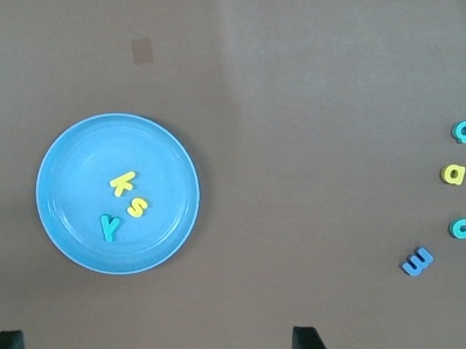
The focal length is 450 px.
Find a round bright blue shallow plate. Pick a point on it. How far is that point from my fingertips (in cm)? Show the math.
Where the fingertips would meet: at (160, 337), depth ≈ 16.4 cm
Round bright blue shallow plate: at (106, 146), depth ≈ 56.1 cm
Forward = object depth − fingertip depth = 56.1 − 16.4 = 39.7 cm
Right of the fingertips ≈ -9.2 cm
Down from the fingertips ≈ -8.7 cm
Straight-line distance = √(forward² + right² + down²) = √(39.7² + (-9.2)² + (-8.7)²) = 41.7 cm
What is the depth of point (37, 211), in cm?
57.5
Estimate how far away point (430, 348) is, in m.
0.597
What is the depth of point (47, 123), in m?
0.564
